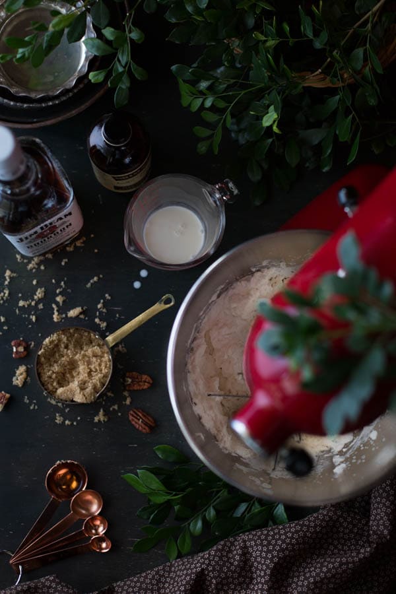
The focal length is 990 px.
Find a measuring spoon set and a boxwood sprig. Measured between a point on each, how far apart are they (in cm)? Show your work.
Measuring spoon set: at (80, 509), depth ≈ 104.3 cm
Boxwood sprig: at (194, 506), depth ≈ 101.0 cm
Offset across the image ≈ 12.0 cm
Depth offset = 104.3 - 101.0 = 3.3 cm
Total distance = sqrt(offset across the image^2 + depth offset^2) = sqrt(12.0^2 + 3.3^2) = 12.4 cm
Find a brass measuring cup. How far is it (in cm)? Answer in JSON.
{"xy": [107, 342], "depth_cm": 104.3}
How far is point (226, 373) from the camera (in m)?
0.974
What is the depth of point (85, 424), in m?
1.050
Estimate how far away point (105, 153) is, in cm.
100.8
